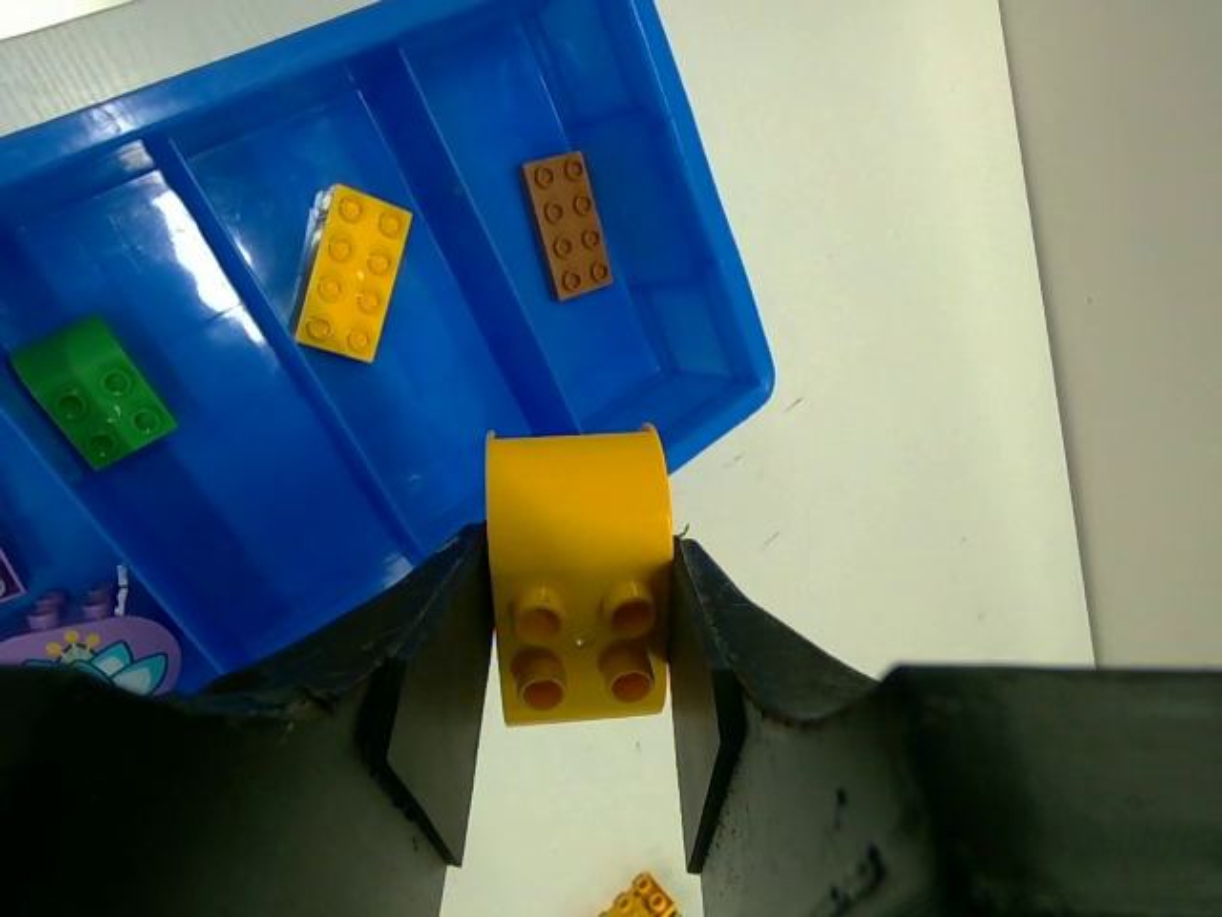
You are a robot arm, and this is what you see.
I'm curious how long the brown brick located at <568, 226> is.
6 centimeters
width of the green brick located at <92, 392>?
3 centimeters
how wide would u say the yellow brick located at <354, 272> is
3 centimeters
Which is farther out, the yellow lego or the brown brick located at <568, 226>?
The brown brick
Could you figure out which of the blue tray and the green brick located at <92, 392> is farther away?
The blue tray
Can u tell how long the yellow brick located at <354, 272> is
6 centimeters
